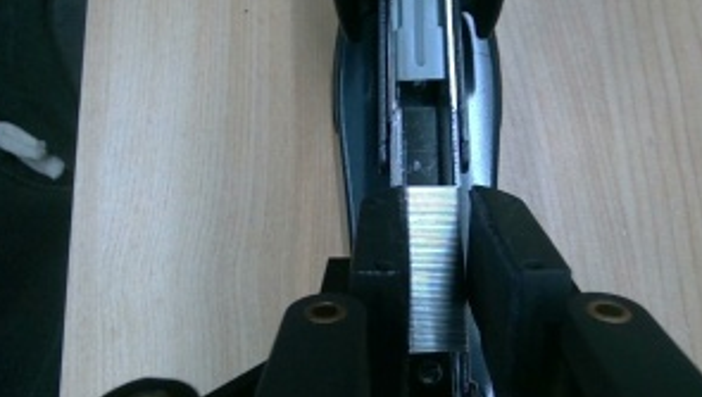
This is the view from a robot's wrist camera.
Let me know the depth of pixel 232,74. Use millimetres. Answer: About 182 mm.
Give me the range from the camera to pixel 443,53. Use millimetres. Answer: Close to 130 mm.
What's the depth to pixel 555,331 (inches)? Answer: Approximately 2.8 in.
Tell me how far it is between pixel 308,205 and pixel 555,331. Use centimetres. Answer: Around 10.7 cm.
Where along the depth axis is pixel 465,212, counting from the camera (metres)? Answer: Somewhere near 0.102 m.
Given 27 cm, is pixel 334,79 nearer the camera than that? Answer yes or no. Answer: yes
